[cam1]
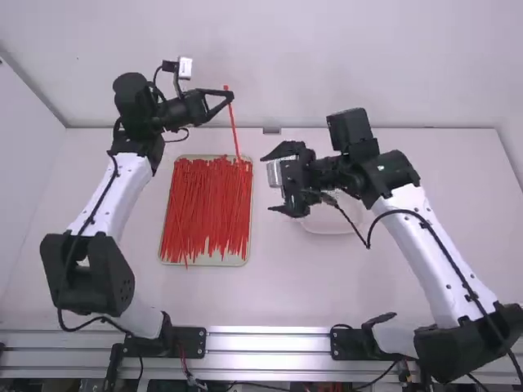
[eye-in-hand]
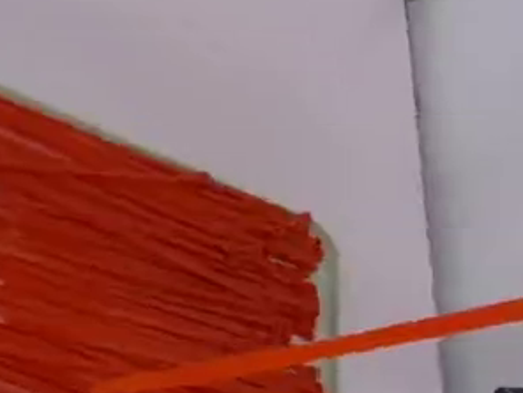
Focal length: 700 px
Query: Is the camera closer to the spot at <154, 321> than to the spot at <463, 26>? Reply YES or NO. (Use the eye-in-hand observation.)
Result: YES
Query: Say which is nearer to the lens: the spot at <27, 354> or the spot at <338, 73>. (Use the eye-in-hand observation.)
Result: The spot at <27, 354>
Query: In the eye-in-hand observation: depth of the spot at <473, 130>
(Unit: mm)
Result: Approx. 758 mm
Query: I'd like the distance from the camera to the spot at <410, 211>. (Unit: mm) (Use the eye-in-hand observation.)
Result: Approx. 726 mm
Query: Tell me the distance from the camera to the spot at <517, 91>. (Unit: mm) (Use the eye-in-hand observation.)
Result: Approx. 729 mm
